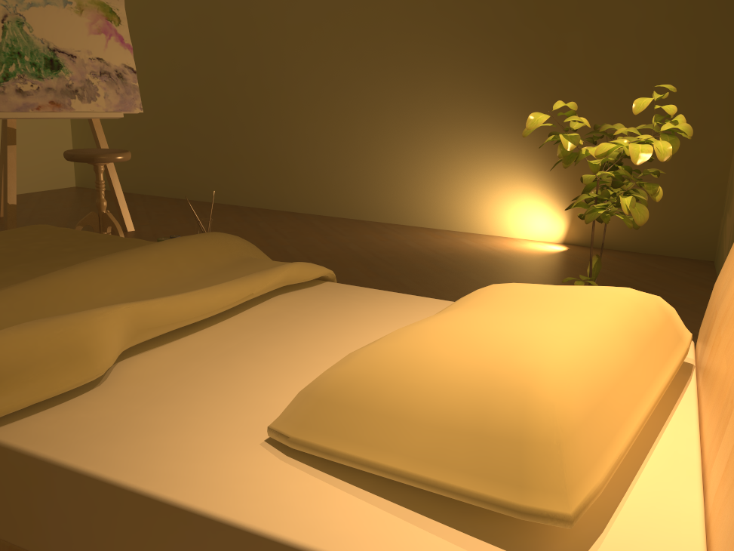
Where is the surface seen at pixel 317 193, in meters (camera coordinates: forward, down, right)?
(5.05, -0.62, -0.38)

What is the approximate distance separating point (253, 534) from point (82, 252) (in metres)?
1.38

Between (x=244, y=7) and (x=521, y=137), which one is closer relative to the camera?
(x=521, y=137)

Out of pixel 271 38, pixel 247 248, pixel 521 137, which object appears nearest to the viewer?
pixel 247 248

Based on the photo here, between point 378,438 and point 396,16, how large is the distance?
161 inches

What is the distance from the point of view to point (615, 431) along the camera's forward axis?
92 cm

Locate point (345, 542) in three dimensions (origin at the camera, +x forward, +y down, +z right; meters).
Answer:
(0.80, 0.32, -0.03)

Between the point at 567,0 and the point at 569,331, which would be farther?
the point at 567,0

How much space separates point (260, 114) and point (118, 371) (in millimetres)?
4115

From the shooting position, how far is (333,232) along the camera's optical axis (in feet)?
14.6

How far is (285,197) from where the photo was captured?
5177mm

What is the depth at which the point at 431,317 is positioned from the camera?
1.18 metres

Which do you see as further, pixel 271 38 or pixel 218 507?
pixel 271 38

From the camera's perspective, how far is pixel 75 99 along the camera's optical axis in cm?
394

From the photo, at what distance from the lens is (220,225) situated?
4.57 meters

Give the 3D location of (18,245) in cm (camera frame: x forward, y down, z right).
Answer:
(201, -9, -105)

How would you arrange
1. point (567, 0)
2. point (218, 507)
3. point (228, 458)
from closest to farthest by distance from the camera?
1. point (218, 507)
2. point (228, 458)
3. point (567, 0)

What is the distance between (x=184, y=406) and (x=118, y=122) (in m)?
5.14

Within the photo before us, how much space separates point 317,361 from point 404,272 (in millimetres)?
2236

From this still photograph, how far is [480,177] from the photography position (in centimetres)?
451

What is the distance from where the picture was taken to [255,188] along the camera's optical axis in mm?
5270

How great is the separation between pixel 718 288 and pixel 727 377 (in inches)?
17.9

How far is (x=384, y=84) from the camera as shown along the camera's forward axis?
464 cm
